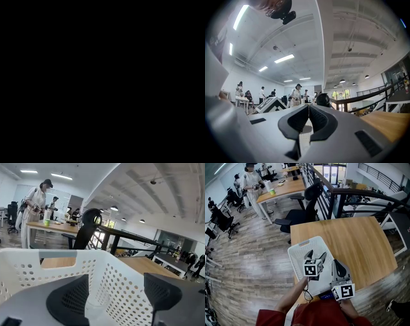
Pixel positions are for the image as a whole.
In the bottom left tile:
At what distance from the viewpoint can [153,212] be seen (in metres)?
5.139

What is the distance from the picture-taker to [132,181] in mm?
2713

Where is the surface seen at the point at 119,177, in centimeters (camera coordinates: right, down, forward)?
(75.7, -369.6, 274.0)

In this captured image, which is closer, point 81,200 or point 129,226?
point 81,200

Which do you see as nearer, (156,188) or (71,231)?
(71,231)

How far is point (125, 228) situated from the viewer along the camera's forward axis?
7310 millimetres

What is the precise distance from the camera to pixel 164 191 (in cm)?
213.5

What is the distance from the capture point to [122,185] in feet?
11.473

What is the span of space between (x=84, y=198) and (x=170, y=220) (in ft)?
23.789

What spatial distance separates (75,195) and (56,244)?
387.0cm

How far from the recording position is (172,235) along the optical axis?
4.204 m

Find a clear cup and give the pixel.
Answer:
(94, 305)

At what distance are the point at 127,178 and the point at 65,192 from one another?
4.134 metres

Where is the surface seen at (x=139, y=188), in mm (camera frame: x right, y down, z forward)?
(2050, -3402, 2972)

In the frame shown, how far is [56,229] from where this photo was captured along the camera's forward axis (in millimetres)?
1208

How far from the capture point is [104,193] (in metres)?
5.243

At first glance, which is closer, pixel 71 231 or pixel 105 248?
pixel 105 248

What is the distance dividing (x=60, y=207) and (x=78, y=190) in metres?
1.689
